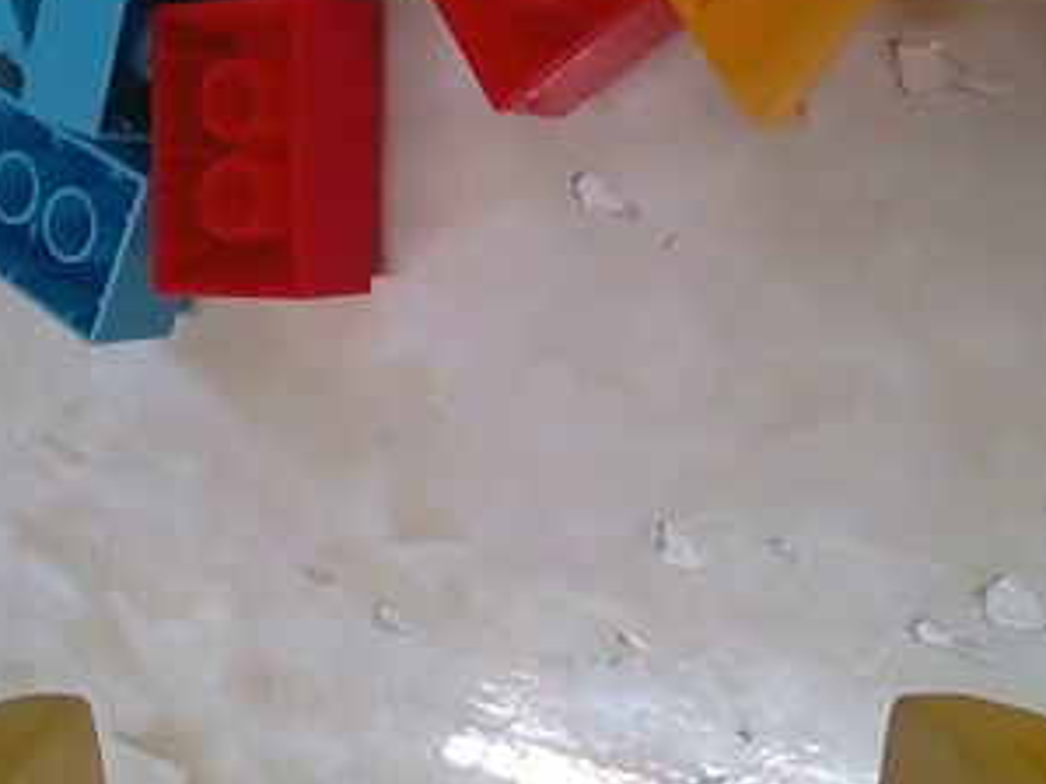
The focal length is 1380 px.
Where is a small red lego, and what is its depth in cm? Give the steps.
Position in the image: (267, 78)
Edge pixels: (152, 143), (379, 143)
Size in pixels = 379 − 152 = 227 px
Real size ≈ 3.8 cm
Distance from the camera = focal length × real size ÷ size in pixels = 1380 × 3.8 ÷ 227 = 23.1 cm
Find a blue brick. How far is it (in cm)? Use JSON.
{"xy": [43, 201], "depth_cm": 24.5}
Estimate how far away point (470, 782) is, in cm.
22.6
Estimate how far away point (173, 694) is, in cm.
25.9
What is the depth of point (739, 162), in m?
0.200
